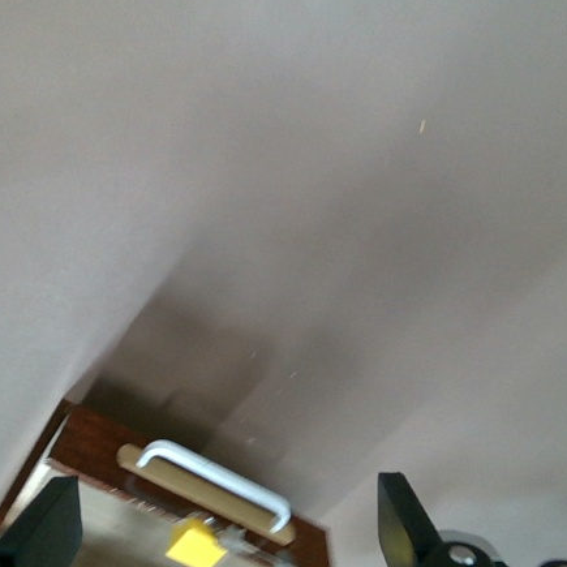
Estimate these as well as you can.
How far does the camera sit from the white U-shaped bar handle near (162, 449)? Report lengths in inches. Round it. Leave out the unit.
19
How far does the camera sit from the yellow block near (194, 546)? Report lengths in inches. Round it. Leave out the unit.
20
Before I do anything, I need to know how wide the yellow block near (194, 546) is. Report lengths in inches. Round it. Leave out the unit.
2
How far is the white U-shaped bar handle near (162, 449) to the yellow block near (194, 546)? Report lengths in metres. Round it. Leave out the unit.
0.12
